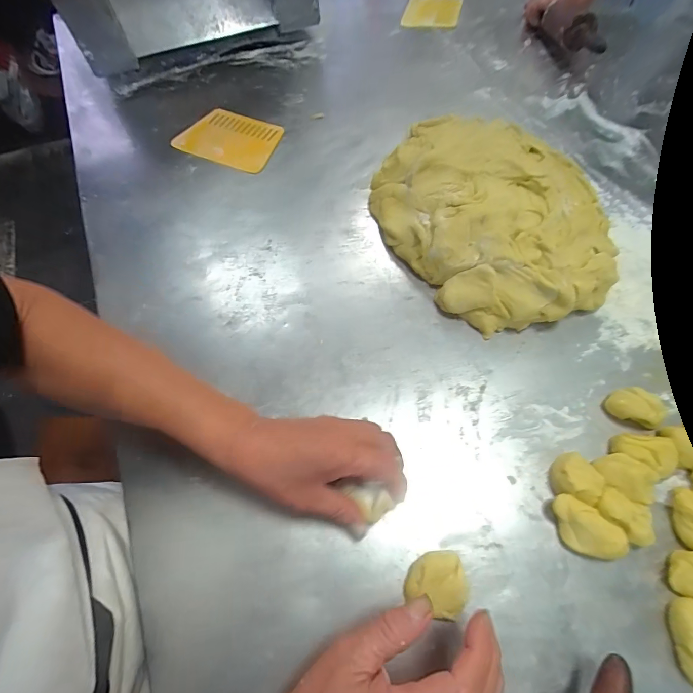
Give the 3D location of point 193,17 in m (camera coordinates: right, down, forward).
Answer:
(-0.285, -0.614, 0.700)

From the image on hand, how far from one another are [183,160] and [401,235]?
1.258ft

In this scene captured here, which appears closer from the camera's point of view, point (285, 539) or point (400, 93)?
point (285, 539)

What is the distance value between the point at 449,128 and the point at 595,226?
24.2cm

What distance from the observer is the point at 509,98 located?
69.6cm

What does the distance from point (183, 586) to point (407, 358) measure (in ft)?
1.009

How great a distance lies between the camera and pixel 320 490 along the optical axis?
30.3 centimetres

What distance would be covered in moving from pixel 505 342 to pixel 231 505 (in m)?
0.340

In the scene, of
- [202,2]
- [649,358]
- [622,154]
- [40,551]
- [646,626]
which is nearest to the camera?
[40,551]

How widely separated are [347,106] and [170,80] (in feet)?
1.149

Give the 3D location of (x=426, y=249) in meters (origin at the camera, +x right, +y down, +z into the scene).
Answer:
(0.098, -0.118, 0.456)

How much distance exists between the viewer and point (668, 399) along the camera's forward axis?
397 millimetres

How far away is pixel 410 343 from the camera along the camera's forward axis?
427 mm

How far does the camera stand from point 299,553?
337 mm

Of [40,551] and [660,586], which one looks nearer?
[40,551]

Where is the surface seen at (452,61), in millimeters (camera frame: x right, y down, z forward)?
(217, -586, 771)

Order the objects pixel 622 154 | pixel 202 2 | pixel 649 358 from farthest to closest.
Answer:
pixel 202 2
pixel 622 154
pixel 649 358

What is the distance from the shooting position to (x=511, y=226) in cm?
43.0

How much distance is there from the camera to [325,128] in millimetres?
643

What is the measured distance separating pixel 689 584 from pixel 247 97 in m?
0.926

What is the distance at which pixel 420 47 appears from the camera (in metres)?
0.811

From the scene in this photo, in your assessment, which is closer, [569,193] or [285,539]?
[285,539]

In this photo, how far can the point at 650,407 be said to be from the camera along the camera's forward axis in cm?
36.5
